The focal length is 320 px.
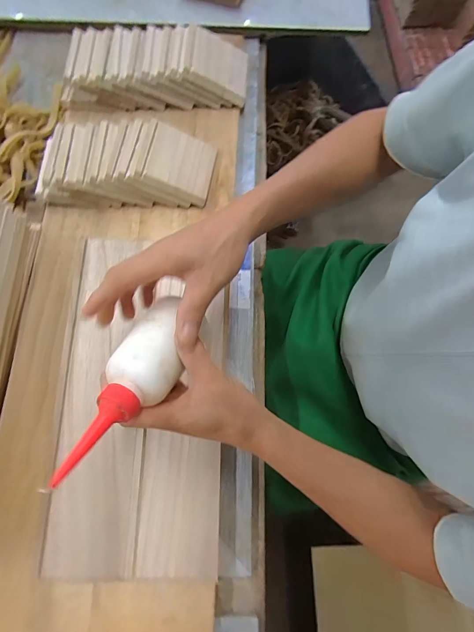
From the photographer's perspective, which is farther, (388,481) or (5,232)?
(5,232)

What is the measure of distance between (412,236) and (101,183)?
0.36 m

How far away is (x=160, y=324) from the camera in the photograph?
0.899 ft

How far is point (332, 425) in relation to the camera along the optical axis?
1.351 ft

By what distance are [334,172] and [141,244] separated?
0.25 metres

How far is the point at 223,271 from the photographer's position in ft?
0.86

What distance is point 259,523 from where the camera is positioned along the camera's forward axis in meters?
0.36

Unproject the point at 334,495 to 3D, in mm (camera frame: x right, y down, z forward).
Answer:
(83, 153, 275)

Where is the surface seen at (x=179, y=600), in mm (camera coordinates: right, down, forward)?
(-59, 291, 329)

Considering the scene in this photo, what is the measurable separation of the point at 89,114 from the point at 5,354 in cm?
36.3

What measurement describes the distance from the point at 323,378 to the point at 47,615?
15.08 inches

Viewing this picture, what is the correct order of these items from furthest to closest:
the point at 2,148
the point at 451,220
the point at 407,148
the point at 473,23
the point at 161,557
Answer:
the point at 473,23 > the point at 2,148 > the point at 161,557 > the point at 407,148 > the point at 451,220

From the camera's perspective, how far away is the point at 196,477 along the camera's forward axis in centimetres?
34.6

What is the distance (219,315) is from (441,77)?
0.31 m

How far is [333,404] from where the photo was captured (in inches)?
16.33

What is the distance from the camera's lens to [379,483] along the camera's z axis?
29.9cm

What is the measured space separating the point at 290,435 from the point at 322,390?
0.15m

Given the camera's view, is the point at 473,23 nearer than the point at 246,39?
No

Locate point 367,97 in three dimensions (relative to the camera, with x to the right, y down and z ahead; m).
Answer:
(0.490, -0.820, 1.208)

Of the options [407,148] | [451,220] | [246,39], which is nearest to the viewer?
[451,220]

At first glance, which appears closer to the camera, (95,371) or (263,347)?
(95,371)

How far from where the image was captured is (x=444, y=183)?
266 millimetres

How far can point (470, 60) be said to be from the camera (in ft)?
0.80
